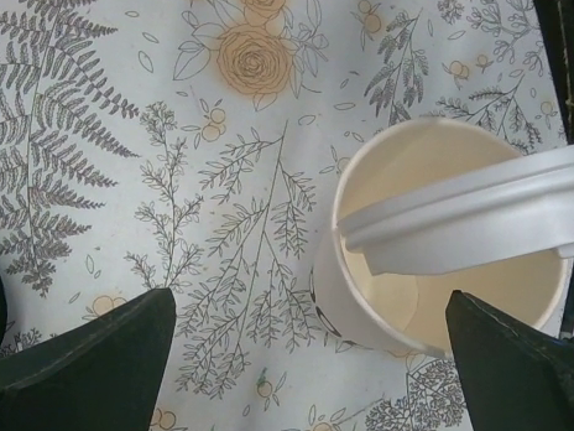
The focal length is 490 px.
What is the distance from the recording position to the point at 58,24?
0.258 m

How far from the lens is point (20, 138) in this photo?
0.248m

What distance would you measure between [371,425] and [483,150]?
0.566 feet

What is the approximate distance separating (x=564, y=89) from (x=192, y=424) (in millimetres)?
226

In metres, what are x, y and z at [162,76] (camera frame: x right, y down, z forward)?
(-0.066, -0.074, 0.266)

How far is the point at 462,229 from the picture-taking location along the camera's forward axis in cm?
11.5

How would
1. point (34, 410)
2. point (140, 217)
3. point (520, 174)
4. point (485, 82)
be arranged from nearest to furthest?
1. point (34, 410)
2. point (520, 174)
3. point (140, 217)
4. point (485, 82)

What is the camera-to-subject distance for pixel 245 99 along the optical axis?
0.274 meters

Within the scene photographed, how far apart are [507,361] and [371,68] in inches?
8.86

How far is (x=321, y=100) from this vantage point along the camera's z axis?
0.283 metres

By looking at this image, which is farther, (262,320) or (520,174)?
(262,320)

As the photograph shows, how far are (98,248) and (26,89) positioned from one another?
86 millimetres

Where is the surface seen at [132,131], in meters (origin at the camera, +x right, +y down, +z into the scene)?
(-0.079, -0.043, 0.259)

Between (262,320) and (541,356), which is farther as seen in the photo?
(262,320)

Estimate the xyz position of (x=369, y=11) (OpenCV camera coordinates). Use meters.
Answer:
(0.050, -0.122, 0.296)

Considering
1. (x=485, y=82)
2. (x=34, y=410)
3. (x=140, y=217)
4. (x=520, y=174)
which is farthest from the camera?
(x=485, y=82)

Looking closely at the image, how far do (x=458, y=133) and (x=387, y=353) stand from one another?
150 mm

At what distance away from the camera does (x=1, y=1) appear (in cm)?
25.4

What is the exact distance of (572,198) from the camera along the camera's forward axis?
0.355 feet

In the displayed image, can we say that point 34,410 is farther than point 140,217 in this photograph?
No

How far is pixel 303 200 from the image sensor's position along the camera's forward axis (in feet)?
0.897

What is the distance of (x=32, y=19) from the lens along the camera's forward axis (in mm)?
256

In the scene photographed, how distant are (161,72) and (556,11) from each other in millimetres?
208
